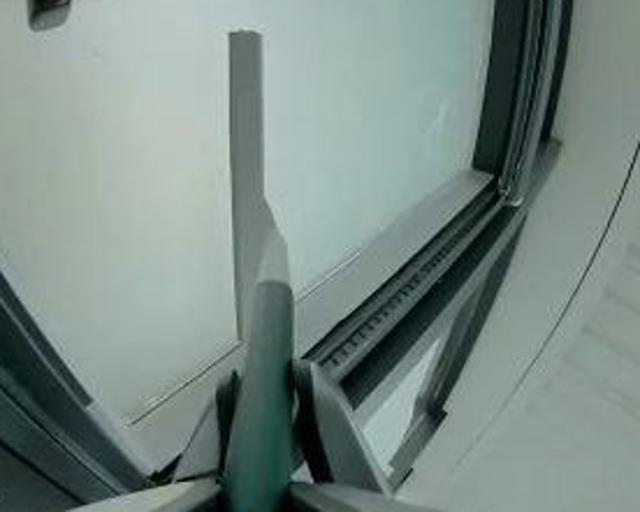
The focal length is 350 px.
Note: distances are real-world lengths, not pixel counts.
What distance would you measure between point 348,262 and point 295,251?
98mm

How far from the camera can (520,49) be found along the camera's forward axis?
49.0 cm

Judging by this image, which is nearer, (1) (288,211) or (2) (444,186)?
(1) (288,211)

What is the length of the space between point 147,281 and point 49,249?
7.7cm

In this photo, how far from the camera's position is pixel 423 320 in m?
0.41

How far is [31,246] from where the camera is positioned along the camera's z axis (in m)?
0.16

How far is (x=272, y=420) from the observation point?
0.10m

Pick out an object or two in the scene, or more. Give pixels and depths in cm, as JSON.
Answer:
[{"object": "dark green handle", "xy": [263, 346], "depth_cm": 12.4}]

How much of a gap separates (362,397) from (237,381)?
0.822ft

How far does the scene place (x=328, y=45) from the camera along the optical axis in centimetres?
28.8

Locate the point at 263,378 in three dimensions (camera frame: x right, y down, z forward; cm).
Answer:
(-1.9, 4.2, 11.3)

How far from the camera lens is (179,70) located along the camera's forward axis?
0.20 meters

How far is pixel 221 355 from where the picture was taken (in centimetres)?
32.8

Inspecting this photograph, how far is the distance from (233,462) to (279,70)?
269 millimetres

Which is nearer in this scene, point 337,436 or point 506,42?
point 337,436

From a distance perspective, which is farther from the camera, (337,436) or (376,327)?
(376,327)

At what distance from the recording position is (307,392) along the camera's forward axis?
0.11m

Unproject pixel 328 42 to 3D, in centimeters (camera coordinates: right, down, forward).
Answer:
(1.2, -18.2, 28.6)
